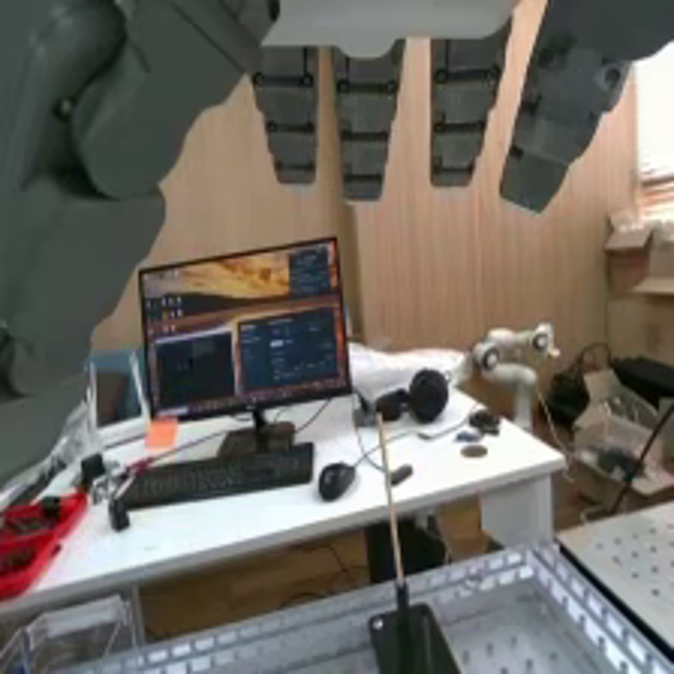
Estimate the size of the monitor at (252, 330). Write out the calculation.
Actual size ~ 52.8 cm
Opposite edges: (147, 348), (343, 316)
Apparent size = sqrt((343 - 147)**2 + (348 - 316)**2) = 199 px
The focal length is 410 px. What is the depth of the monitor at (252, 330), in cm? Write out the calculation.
Depth = focal length * actual size / apparent size = 410 * 52.8 / 199 = 108.8 cm
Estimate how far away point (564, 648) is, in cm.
38.2
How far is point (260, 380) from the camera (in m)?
1.102
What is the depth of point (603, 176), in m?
3.047
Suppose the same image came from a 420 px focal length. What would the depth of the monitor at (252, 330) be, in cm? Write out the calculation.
Depth = focal length * actual size / apparent size = 420 * 52.8 / 199 = 111.4 cm
